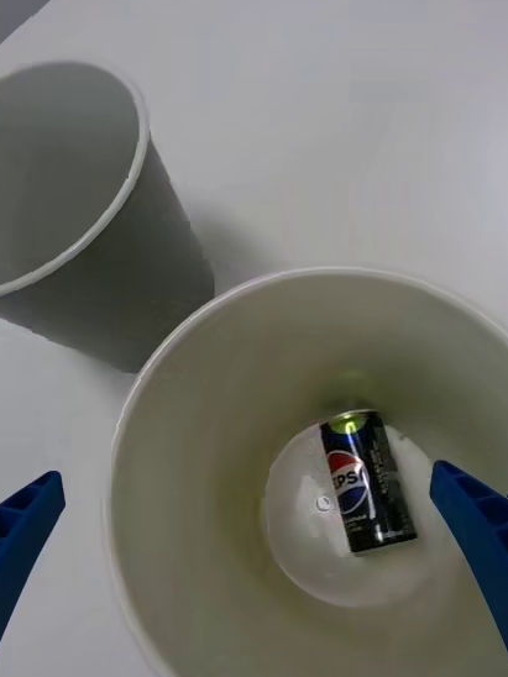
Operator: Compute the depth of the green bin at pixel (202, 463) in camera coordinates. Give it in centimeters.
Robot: It's about 31.6 cm away.
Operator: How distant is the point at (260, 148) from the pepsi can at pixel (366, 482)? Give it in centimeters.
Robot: Looks like 40.1 cm.
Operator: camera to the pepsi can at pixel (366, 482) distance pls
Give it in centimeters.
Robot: The depth is 36.8 cm.
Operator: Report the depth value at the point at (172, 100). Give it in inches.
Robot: Estimated at 25.3 in.
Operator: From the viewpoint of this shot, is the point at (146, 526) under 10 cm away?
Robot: no
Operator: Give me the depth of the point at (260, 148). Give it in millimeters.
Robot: 576 mm or so.
